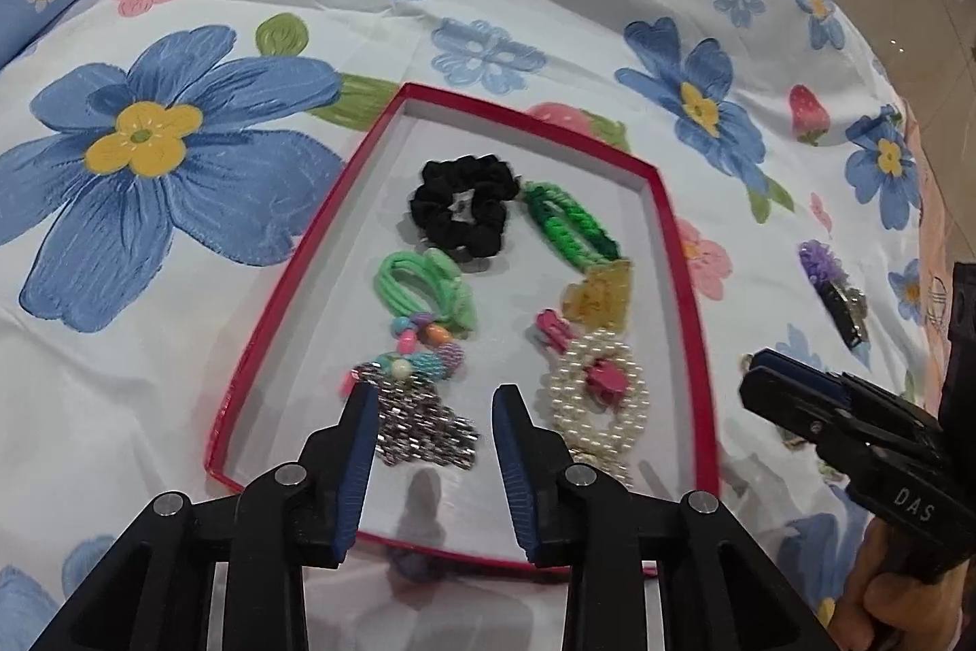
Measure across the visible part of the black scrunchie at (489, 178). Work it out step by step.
True size ≈ 5.2 cm
Opposite edges: (419, 187), (506, 214)
Size in the image = sqrt((506 - 419)^2 + (214 - 187)^2) = 91 px
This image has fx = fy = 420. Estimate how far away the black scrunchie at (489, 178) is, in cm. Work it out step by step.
Depth = focal length * true size / size in the image = 420 * 5.2 / 91 = 24.0 cm
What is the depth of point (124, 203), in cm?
18.4
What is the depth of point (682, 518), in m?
0.06
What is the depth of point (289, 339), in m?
0.17
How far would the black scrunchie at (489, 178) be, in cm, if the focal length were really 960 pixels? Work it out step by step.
Depth = focal length * true size / size in the image = 960 * 5.2 / 91 = 54.9 cm
